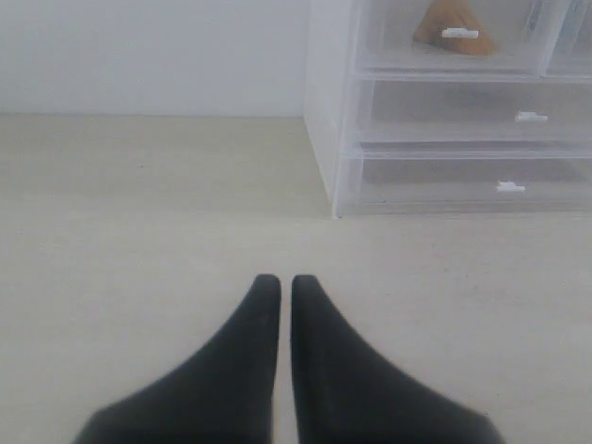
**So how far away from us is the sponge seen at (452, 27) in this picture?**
Somewhere near 38.9 cm.

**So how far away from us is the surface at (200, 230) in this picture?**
Somewhere near 45.1 cm.

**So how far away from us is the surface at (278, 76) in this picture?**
Somewhere near 63.3 cm.

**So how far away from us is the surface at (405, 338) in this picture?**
Somewhere near 35.6 cm.

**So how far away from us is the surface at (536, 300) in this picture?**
Somewhere near 39.7 cm.

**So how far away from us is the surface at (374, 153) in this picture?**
Somewhere near 44.6 cm.

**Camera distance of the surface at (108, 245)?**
42.6 cm, roughly.

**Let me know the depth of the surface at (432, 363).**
33.9 cm.

